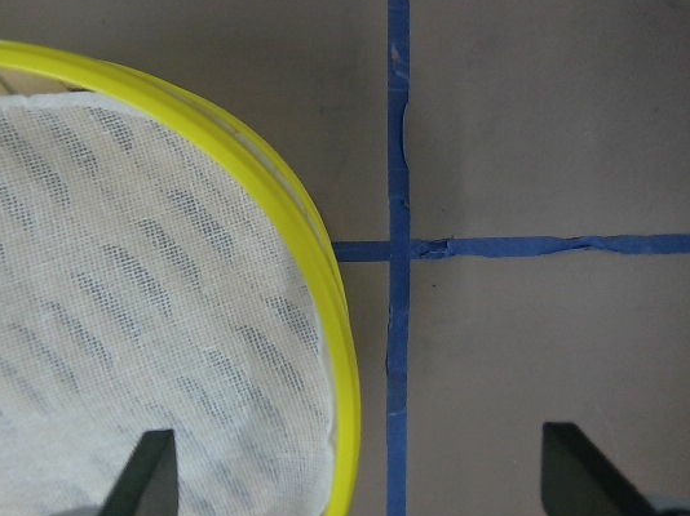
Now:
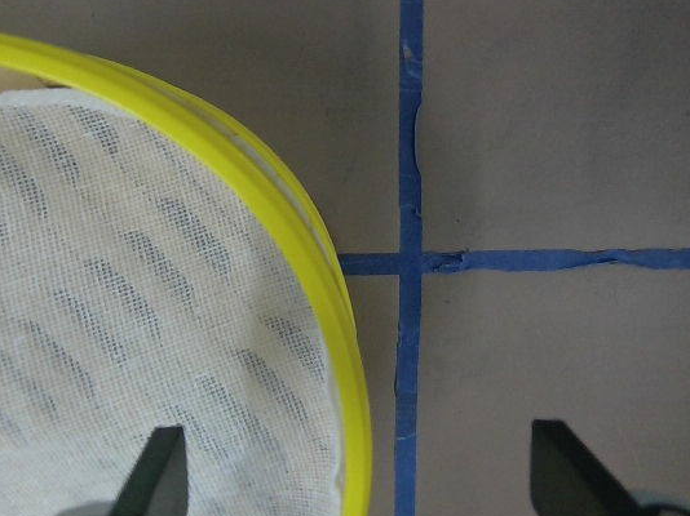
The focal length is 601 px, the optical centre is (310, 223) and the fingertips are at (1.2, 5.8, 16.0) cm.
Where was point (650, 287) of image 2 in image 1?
[623, 271]
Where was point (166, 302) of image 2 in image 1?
[176, 283]
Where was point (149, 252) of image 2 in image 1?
[161, 238]
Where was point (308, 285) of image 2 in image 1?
[304, 267]
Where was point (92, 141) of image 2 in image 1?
[109, 138]
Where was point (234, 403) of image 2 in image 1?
[238, 372]
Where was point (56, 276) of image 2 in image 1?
[78, 260]
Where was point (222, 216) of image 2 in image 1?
[226, 205]
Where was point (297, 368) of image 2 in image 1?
[295, 341]
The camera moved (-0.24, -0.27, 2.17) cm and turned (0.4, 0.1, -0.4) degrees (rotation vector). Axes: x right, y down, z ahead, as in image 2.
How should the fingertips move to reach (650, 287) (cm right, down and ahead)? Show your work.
Same point in image 1: (623, 271)
Lens distortion: small
With the camera's turn undone = (623, 271) rotated by (-0.4, -0.1, 0.4) degrees = (621, 277)
Disparity in x = 621 − 650 = -29 px
Pixels from centre = 621 − 310 = 311 px
Depth = (focal length × move right − pixels from centre × move ahead) ÷ disparity = (601 × (-0.24) − 311 × 2.17) ÷ (-29) = (-144.24 − 674.87) ÷ (-29) = -819.11 ÷ (-29) = 28.2 cm
Right of the camera = (x − centre x) × depth ÷ focal length = (650 − 310) × 28.2 ÷ 601 = 16.0 cm
Down from the camera = (y − centre y) × depth ÷ focal length = (287 − 223) × 28.2 ÷ 601 = 3.0 cm
Offset = (right, down, depth) − fingertips = (16.0, 3.0, 28.2) − (1.2, 5.8, 16.0) = (14.8, -2.8, 12.2) cm
Would closing now pinch that exact spot? no
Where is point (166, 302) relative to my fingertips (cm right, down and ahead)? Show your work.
Same point in image 1: (176, 283)
Lens distortion: small
With the camera's turn undone = (176, 283) rotated by (-0.4, -0.1, 0.4) degrees = (174, 286)
Disparity in y = 286 − 302 = -16 px
Pixels from centre = 286 − 223 = 63 px
Depth = (focal length × move down − pixels from centre × move ahead) ÷ disparity = (601 × (-0.27) − 63 × 2.17) ÷ (-16) = (-162.27 − 136.71) ÷ (-16) = -298.98 ÷ (-16) = 18.7 cm
Right of the camera = (x − centre x) × depth ÷ focal length = (166 − 310) × 18.7 ÷ 601 = -4.5 cm
Down from the camera = (y − centre y) × depth ÷ focal length = (302 − 223) × 18.7 ÷ 601 = 2.5 cm
Offset = (right, down, depth) − fingertips = (-4.5, 2.5, 18.7) − (1.2, 5.8, 16.0) = (-5.7, -3.3, 2.7) cm
Would closing now pinch that exact spot? no
